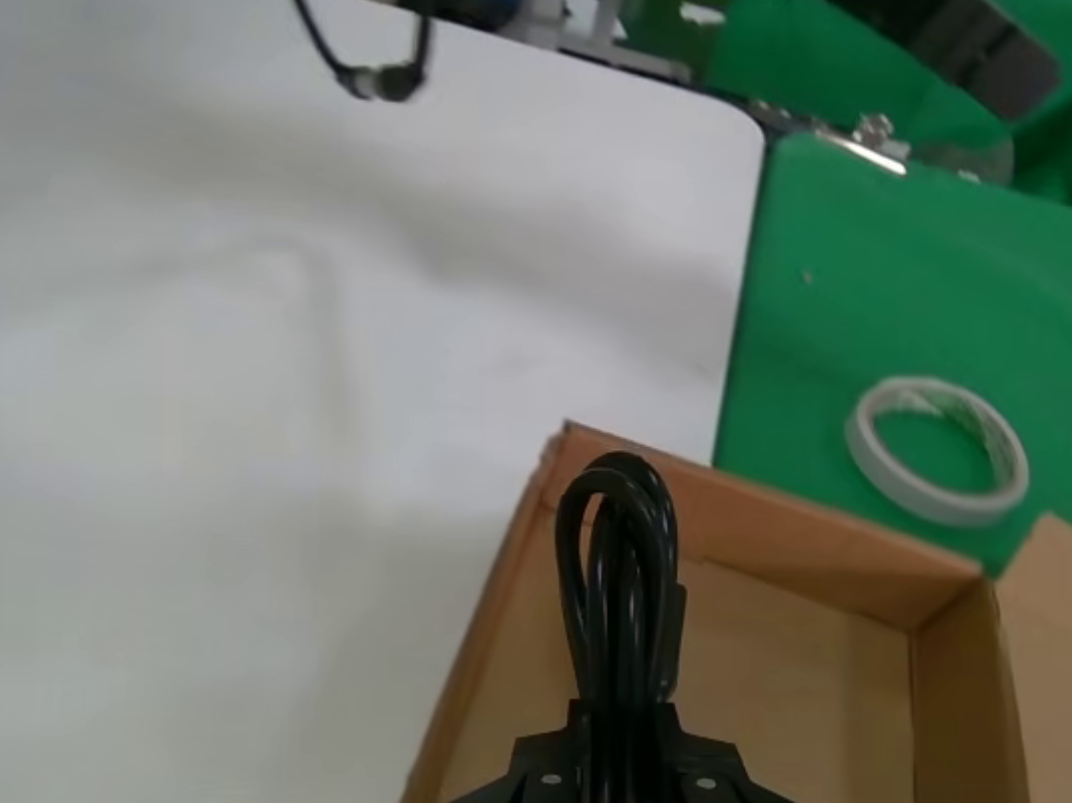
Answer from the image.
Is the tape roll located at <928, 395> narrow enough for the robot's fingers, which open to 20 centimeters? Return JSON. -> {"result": true}
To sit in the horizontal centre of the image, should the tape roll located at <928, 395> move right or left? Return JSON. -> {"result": "left"}
